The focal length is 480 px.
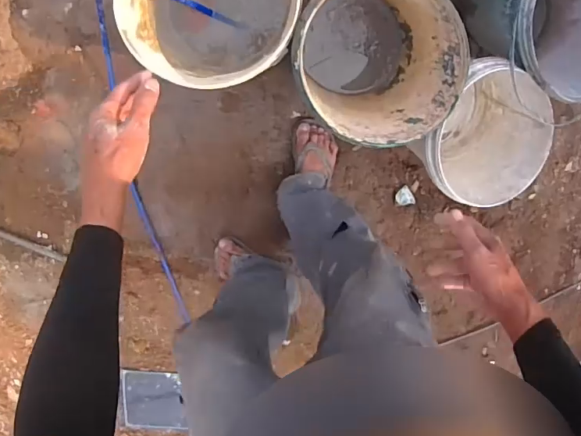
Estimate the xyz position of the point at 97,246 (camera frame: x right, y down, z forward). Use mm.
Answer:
(-177, 28, 417)

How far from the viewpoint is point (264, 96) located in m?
1.099

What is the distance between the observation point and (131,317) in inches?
51.00

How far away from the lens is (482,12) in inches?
36.34

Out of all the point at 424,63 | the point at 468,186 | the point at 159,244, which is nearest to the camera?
the point at 424,63

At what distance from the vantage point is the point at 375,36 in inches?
40.87

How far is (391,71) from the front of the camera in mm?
1059

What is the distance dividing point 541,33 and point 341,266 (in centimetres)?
76.0

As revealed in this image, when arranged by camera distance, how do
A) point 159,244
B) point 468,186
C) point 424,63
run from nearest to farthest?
point 424,63 < point 468,186 < point 159,244

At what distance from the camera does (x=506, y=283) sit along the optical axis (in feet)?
1.652

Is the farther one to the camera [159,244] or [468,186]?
[159,244]

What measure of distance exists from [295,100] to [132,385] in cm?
94.9

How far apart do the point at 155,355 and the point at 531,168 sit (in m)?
1.107

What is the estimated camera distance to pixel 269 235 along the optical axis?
1.184 metres

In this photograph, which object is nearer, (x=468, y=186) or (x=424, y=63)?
(x=424, y=63)

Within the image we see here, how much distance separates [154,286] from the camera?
1245 mm

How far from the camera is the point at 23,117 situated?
105.4cm

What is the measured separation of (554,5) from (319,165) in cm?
71.1

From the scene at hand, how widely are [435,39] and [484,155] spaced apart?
1.154 feet

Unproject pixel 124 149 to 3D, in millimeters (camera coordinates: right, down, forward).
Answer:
(-162, -67, 445)

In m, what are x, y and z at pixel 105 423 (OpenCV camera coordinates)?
(-0.157, 0.183, 0.370)

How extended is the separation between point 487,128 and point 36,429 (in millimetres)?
1103
